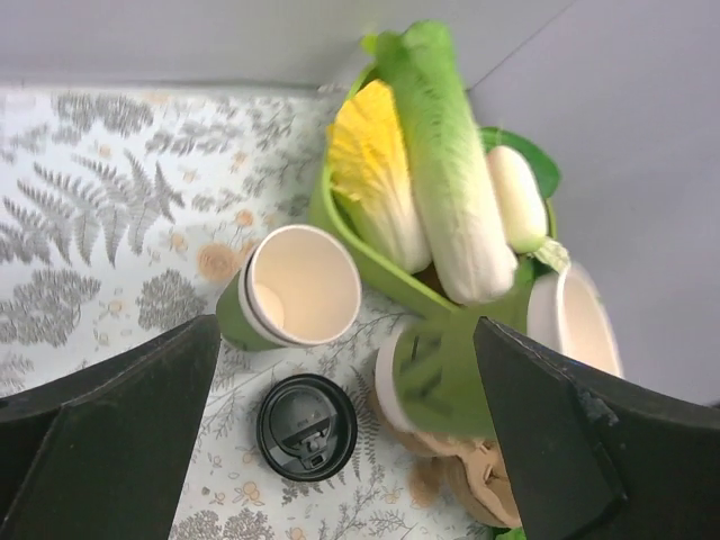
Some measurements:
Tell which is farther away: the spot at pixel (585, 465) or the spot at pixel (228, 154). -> The spot at pixel (228, 154).
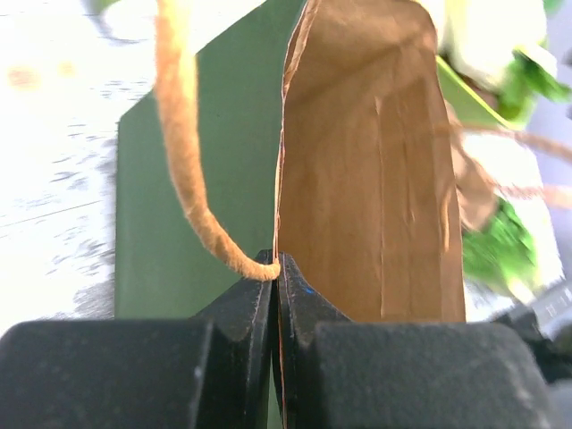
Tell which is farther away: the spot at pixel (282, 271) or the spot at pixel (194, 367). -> The spot at pixel (282, 271).
